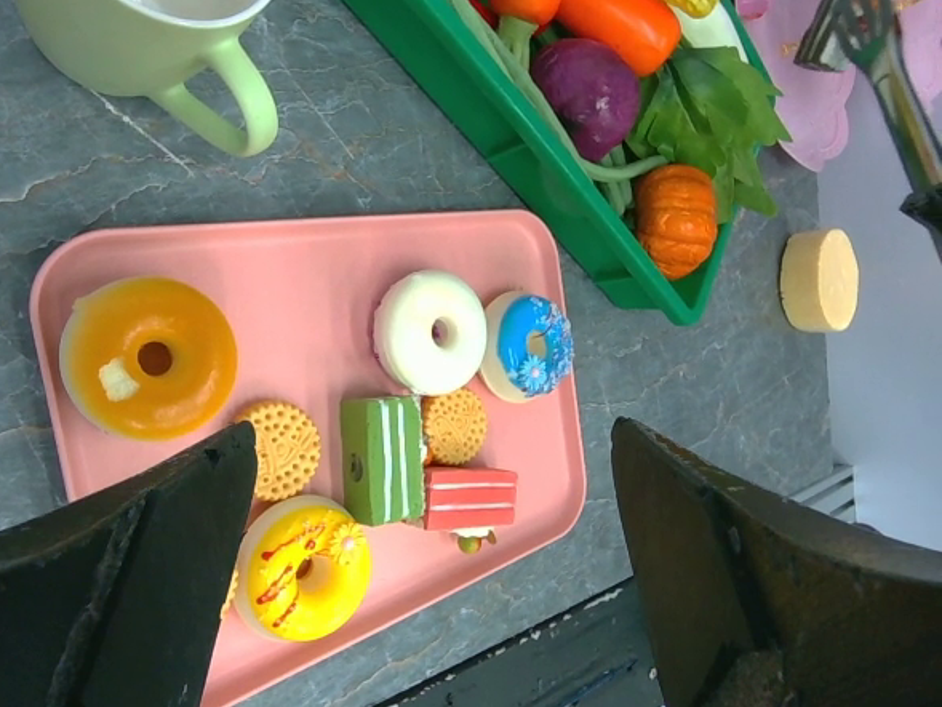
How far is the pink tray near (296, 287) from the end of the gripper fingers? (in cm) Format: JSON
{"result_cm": 19.3}

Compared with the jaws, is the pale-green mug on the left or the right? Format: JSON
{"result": "left"}

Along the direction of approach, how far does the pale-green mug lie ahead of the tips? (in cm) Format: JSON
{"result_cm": 12.9}

